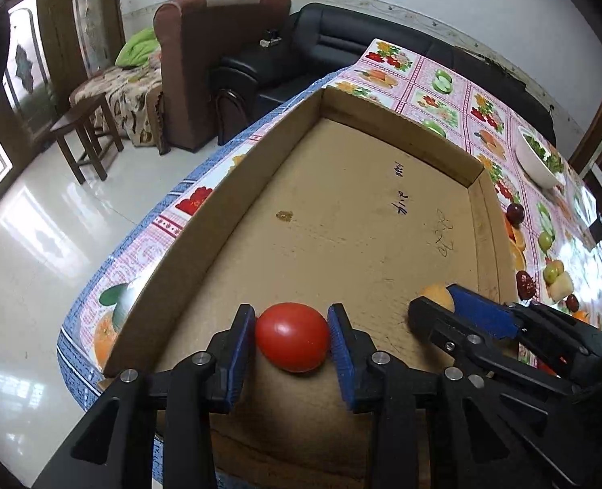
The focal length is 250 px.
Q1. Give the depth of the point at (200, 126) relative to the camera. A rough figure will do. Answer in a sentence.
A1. The distance between the lens and the point at (200, 126) is 122 centimeters.

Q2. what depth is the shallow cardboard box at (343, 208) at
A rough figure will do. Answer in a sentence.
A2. The shallow cardboard box at (343, 208) lies at roughly 18 centimeters from the camera.

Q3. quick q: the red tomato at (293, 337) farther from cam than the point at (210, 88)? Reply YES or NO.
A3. NO

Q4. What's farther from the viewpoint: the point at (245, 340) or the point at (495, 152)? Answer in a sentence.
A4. Measured from the camera, the farther of the point at (245, 340) and the point at (495, 152) is the point at (495, 152).

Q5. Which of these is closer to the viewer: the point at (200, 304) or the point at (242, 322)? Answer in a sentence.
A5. In the depth comparison of the point at (200, 304) and the point at (242, 322), the closer one is the point at (242, 322).

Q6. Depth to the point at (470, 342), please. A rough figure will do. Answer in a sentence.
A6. From the viewpoint of this photo, the point at (470, 342) is 8 centimeters away.

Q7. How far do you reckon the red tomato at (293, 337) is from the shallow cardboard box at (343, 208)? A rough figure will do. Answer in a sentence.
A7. The vector from the red tomato at (293, 337) to the shallow cardboard box at (343, 208) has a length of 11 centimeters.

